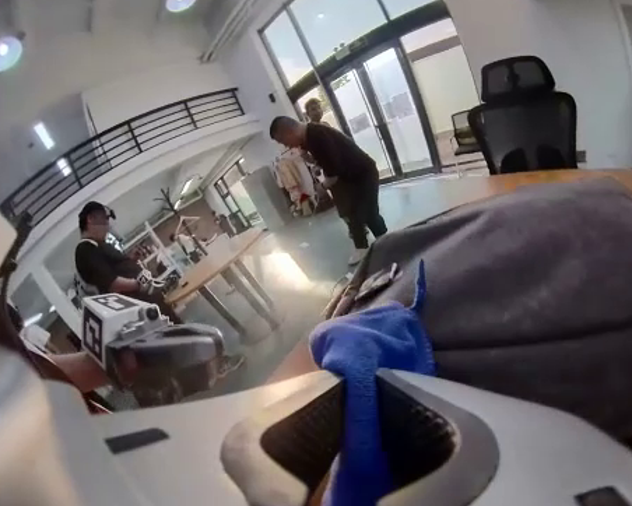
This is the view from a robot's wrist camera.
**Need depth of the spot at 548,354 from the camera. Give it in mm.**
Its depth is about 66 mm.

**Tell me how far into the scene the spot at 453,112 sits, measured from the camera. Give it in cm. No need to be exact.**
261 cm from the camera.

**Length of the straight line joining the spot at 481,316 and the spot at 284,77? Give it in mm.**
Roughly 5716 mm in a straight line.

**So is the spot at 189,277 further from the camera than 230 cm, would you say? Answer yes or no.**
No.

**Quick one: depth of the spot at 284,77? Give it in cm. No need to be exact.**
Its depth is about 410 cm.

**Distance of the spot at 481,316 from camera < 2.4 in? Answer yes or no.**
No.

